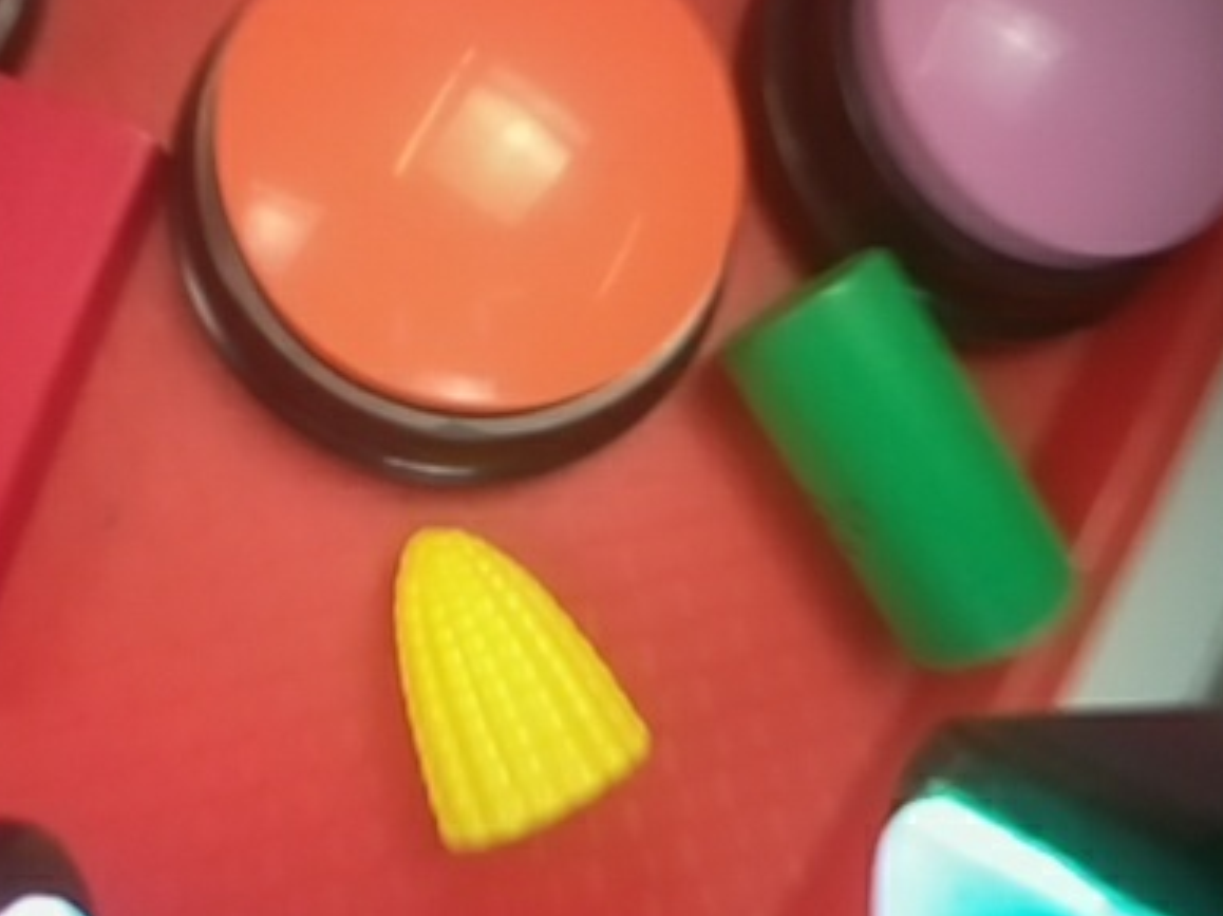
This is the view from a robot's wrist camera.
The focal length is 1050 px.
1. Which one is physically more compact, the yellow corn cob or the orange button?
The yellow corn cob
2. Looking at the picture, is the orange button down or up from the yellow corn cob? Just say which.
Up
